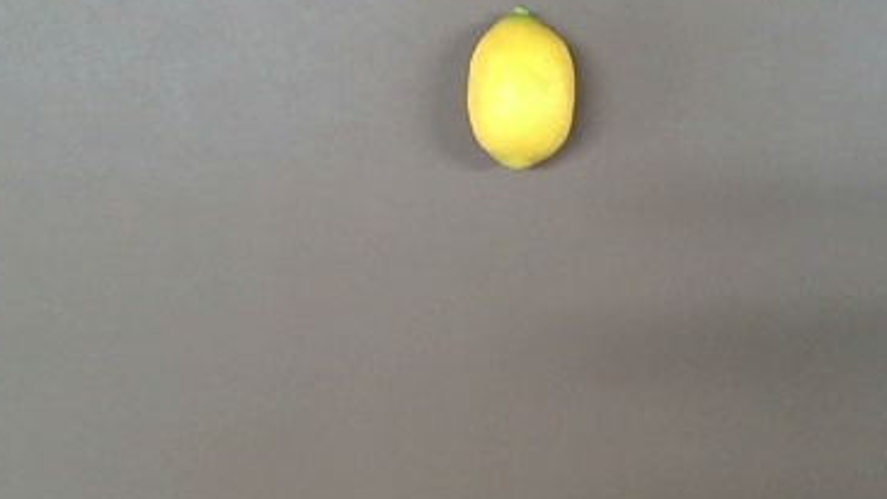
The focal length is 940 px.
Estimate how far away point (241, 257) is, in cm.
59.8
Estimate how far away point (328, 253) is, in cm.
59.7
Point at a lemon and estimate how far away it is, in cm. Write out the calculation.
Pixel: (522, 93)
Opposite edges: (521, 8), (521, 168)
Apparent span = 168 - 8 = 160 px
Real span ≈ 9.2 cm
Distance from the camera = focal length · real span / apparent span = 940 · 9.2 / 160 = 54.0 cm
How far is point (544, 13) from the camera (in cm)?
57.5
